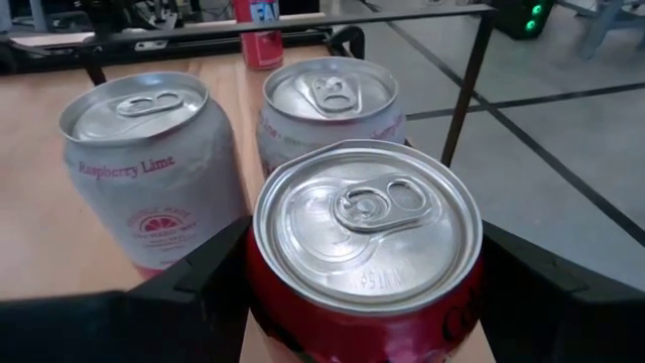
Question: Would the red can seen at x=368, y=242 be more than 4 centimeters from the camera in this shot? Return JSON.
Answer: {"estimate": true}

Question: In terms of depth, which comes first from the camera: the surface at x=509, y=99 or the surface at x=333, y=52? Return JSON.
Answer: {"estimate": "surface at x=333, y=52"}

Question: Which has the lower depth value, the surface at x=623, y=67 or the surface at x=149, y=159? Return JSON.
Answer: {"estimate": "surface at x=149, y=159"}

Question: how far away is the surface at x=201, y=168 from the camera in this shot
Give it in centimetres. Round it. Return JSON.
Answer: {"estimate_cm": 13}

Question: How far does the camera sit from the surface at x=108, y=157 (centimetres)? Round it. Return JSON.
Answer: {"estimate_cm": 11}

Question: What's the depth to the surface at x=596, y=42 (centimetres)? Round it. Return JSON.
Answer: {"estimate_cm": 239}

